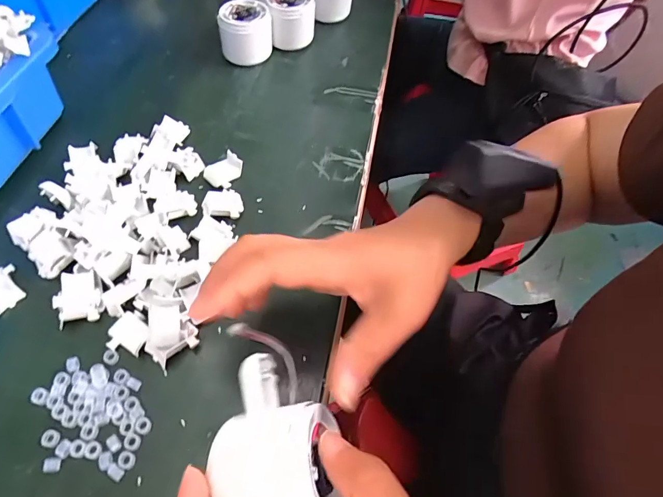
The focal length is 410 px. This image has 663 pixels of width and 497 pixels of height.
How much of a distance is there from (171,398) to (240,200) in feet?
0.54

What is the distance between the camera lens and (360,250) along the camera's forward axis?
231 millimetres

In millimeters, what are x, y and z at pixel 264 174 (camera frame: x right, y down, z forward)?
(-63, -69, 375)

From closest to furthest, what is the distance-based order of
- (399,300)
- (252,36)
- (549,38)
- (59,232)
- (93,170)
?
(399,300)
(59,232)
(93,170)
(252,36)
(549,38)

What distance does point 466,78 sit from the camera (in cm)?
71.0

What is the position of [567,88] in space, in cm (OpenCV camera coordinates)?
(36.1, -24.9, 65.4)

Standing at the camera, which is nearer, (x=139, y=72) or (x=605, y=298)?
(x=605, y=298)

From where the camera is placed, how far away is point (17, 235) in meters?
0.30

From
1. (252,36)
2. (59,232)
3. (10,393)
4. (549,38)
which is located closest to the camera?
(10,393)

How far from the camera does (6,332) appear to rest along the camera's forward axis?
0.28 m

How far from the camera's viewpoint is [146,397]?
26.6 centimetres

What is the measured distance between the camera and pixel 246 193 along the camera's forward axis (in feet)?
1.18

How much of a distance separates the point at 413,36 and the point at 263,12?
1.466 ft

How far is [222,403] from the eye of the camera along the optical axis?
0.27 meters

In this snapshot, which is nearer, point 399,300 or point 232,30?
point 399,300

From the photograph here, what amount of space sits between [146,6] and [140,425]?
0.55m

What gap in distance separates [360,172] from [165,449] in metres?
0.27

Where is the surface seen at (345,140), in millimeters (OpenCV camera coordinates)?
(13, -109, 409)

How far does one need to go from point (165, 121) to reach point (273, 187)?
12.8cm

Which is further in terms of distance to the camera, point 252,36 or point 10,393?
point 252,36

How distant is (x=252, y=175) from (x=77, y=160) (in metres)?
0.16

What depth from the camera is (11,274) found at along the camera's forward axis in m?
0.30

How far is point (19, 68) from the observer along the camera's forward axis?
31.1 cm
